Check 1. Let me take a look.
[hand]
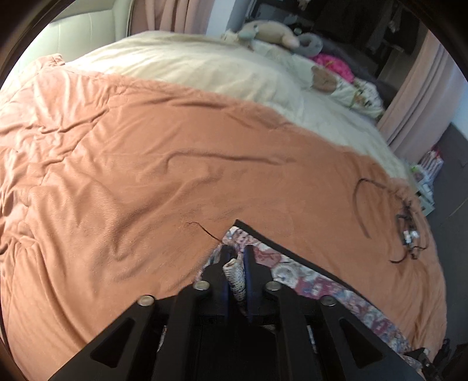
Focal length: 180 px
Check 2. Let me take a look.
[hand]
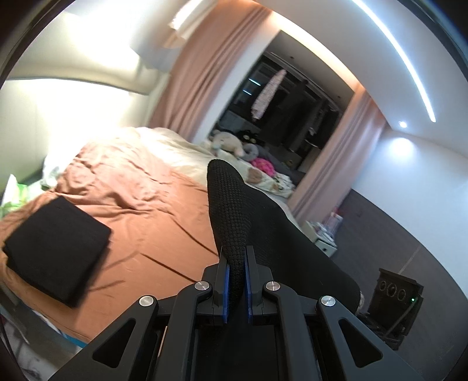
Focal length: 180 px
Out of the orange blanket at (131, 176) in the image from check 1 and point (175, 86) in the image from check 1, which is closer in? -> Closer: the orange blanket at (131, 176) in the image from check 1
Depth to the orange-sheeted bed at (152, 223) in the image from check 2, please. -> Estimated at 26.2 inches.
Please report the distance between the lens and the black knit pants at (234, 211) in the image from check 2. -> It's about 4.6 inches away.
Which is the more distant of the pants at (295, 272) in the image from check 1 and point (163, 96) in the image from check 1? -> Point (163, 96) in the image from check 1 is further.
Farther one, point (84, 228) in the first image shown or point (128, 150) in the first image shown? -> Probably point (128, 150) in the first image shown.
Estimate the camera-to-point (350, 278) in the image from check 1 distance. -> Close to 8.0 inches.
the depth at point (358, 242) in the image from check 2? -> That's 66.2 inches.
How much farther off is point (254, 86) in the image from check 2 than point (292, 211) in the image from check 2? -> Roughly 11.9 inches farther from the camera.
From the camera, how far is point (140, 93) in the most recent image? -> Close to 43.8 inches.
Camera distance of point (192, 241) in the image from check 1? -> 7.5 inches.
